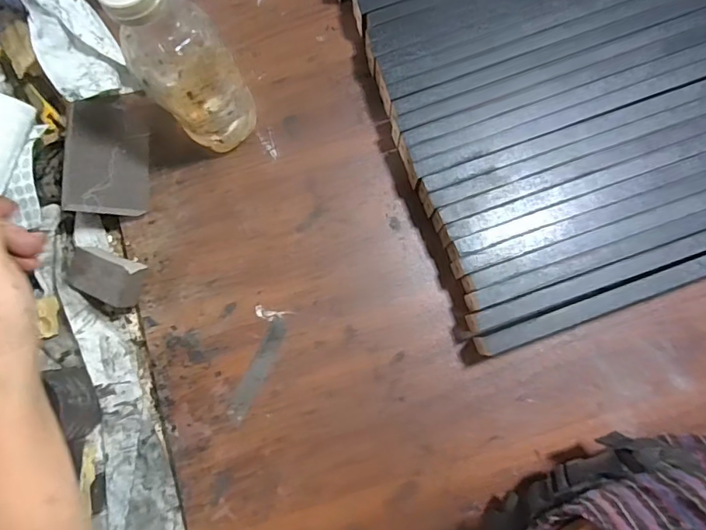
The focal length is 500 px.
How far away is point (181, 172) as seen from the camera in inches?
19.14

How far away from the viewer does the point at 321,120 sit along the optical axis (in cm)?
49.2

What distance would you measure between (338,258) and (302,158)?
0.106 m

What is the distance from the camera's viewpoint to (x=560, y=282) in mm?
428

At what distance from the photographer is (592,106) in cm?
44.3

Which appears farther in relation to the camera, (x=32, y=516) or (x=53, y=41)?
(x=53, y=41)

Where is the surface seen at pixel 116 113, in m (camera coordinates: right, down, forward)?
(-0.224, -0.144, 0.454)

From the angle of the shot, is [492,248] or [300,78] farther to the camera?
[300,78]

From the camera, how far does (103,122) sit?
17.63 inches

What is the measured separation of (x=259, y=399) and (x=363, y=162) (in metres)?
0.243

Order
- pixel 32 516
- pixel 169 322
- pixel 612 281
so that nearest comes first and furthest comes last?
1. pixel 32 516
2. pixel 612 281
3. pixel 169 322

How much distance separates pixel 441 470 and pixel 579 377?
0.148 m

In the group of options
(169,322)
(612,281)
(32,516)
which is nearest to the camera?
(32,516)

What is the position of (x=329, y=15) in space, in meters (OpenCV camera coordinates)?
(-0.025, -0.264, 0.505)

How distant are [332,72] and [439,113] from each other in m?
0.126

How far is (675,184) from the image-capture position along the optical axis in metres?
0.434

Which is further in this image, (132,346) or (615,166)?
(132,346)

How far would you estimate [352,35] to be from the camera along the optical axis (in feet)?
1.640

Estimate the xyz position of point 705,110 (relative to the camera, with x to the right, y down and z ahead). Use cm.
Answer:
(31.4, -13.8, 44.1)

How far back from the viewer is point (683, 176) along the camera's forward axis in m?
0.435

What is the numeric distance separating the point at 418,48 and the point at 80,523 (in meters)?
0.453

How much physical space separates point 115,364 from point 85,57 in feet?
0.967

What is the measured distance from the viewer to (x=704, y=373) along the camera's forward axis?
0.452 m
